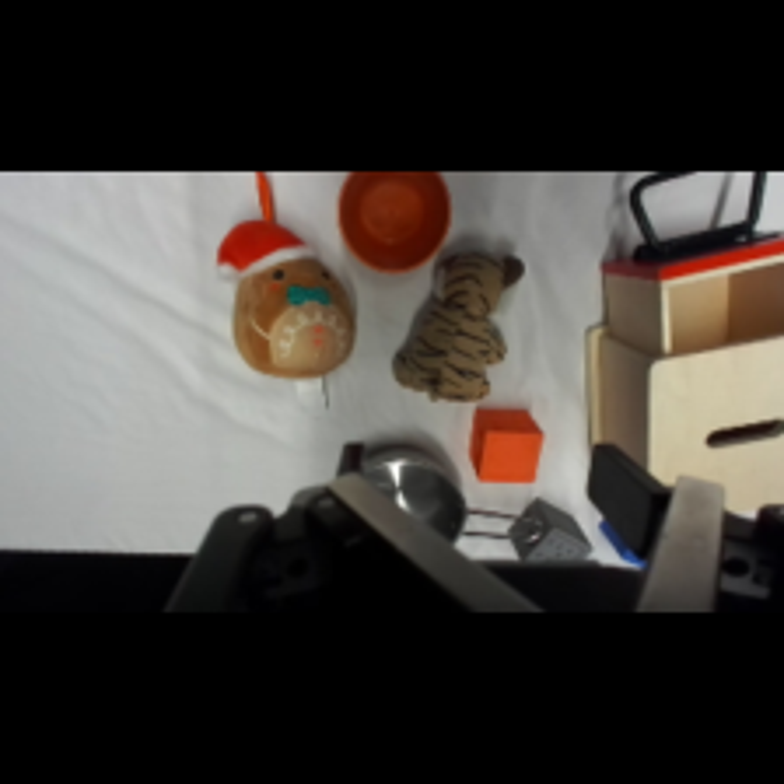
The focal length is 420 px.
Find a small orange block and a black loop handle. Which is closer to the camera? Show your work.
Small orange block: at (509, 446), depth ≈ 39.9 cm
Black loop handle: at (656, 250), depth ≈ 33.4 cm
Comparison: 33.4 < 39.9
Answer: black loop handle
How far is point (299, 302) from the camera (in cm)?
32.7
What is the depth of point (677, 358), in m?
0.310
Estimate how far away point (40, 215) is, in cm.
36.3
